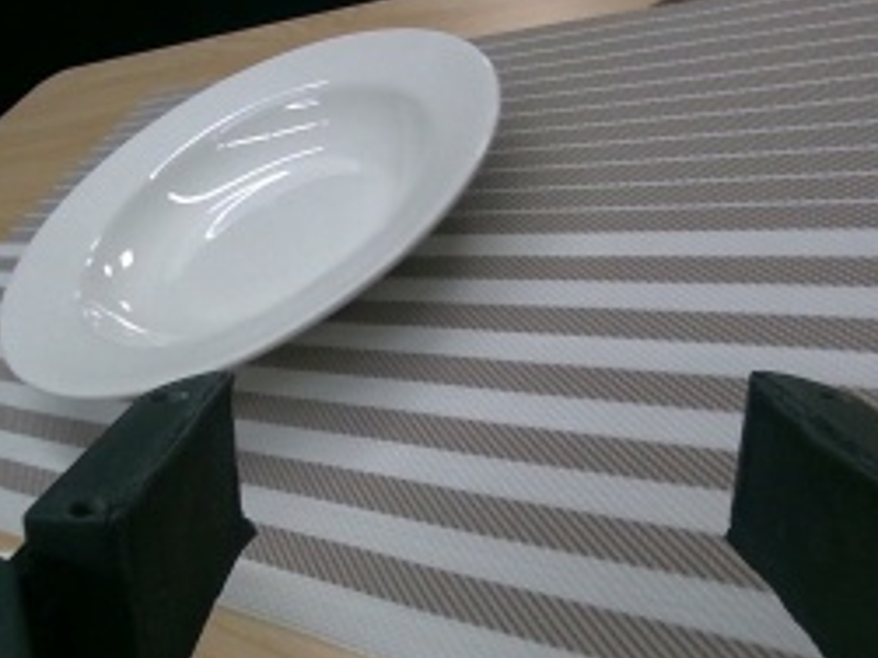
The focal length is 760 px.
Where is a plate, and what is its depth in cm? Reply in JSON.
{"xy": [264, 201], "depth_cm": 34.0}
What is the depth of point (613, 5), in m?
0.35
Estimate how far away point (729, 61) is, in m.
0.28
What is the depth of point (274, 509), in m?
0.22
